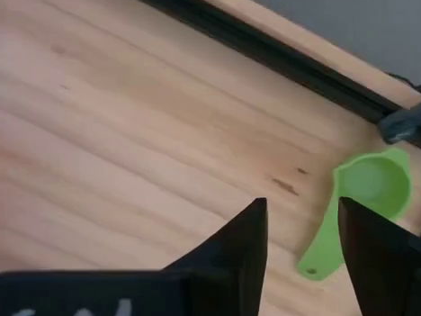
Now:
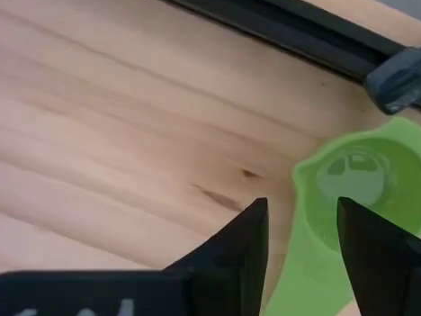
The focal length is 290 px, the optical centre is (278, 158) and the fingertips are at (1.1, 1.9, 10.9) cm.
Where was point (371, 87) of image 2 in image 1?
[381, 128]
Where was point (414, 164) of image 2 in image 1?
[401, 175]
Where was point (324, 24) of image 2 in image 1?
[355, 90]
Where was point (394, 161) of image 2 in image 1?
[389, 172]
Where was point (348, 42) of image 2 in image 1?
[368, 100]
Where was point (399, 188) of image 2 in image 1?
[390, 189]
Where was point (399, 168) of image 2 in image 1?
[392, 177]
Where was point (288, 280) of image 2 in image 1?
[320, 239]
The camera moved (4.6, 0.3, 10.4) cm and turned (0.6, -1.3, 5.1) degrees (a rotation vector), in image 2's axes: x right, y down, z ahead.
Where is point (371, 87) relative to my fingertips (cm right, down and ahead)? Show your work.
Match in image 1: (381, 128)
Lens distortion: small
With the camera's turn undone = (381, 128) rotated by (-0.6, 1.3, -5.1) degrees = (385, 121)
Parallax in y = 121 - 87 = 34 px
Pixels from centre = 121 - 158 = -37 px
Depth = (focal length · move down - pixels from centre · move ahead) / parallax = (290 · 0.3 - (-37) · 10.4) / 34 = (87 - (-384.8)) / 34 = 471.8 / 34 = 13.9 cm
Right of the camera = (x - centre x) · depth / focal length = (371 - 278) · 13.9 / 290 = 4.5 cm
Down from the camera = (y - centre y) · depth / focal length = (87 - 158) · 13.9 / 290 = -3.4 cm
Offset = (right, down, depth) - fingertips = (4.5, -3.4, 13.9) - (1.1, 1.9, 10.9) = (3.4, -5.3, 3.0) cm
Between the fingers? no
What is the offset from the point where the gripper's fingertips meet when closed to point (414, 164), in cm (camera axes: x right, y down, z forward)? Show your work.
Match in image 1: (401, 175)
Lens distortion: small
With the camera's turn undone = (401, 175) rotated by (-0.6, 1.3, -5.1) degrees = (410, 167)
Parallax in x = 410 - 414 = -4 px, too small to triangulate
Depth by eye ≈ 14.5 cm
Right of the camera = (x - centre x) · depth / focal length = (414 - 278) · 14.5 / 290 = 6.8 cm
Down from the camera = (y - centre y) · depth / focal length = (164 - 158) · 14.5 / 290 = 0.3 cm
Offset = (right, down, depth) - fingertips = (6.8, 0.3, 14.5) - (1.1, 1.9, 10.9) = (5.7, -1.6, 3.6) cm
Between the fingers? no
